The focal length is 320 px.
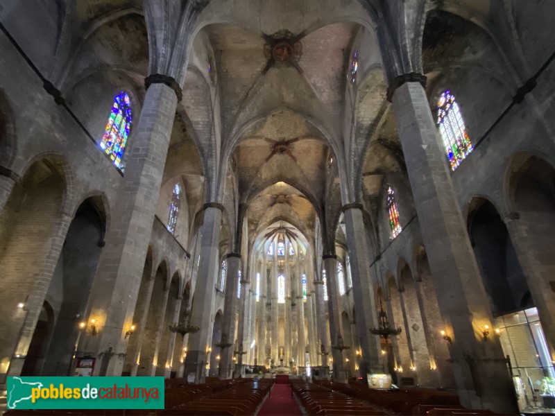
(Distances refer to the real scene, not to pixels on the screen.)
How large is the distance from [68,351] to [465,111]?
71.3ft

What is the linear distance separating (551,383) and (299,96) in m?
18.2

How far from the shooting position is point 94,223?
671 inches

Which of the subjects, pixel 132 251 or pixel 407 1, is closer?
pixel 132 251

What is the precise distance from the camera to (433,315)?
18047 mm

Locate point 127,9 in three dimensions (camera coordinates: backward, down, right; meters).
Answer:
(-13.46, -8.40, -6.32)

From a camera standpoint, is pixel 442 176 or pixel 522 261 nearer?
pixel 442 176

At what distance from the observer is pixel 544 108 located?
34.8 ft

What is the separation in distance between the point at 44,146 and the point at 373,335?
15.5 metres

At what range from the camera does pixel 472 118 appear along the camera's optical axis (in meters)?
14.2

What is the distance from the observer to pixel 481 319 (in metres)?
7.27

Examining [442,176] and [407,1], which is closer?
[442,176]

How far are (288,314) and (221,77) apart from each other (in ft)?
108

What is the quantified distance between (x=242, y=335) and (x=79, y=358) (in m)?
23.6

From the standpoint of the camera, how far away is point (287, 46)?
17.7 meters

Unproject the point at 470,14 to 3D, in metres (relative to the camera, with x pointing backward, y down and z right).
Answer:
(-12.70, -7.70, 7.67)

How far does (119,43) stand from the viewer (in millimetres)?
15117

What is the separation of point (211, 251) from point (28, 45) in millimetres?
11303

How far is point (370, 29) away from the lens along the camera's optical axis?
1304 cm

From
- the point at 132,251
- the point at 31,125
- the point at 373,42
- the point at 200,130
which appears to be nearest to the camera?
the point at 132,251

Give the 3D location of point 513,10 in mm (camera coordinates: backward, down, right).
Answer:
(-11797, -7333, 8746)

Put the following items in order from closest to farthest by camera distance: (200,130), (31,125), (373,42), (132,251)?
(132,251) < (31,125) < (373,42) < (200,130)

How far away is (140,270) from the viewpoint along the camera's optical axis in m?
8.49
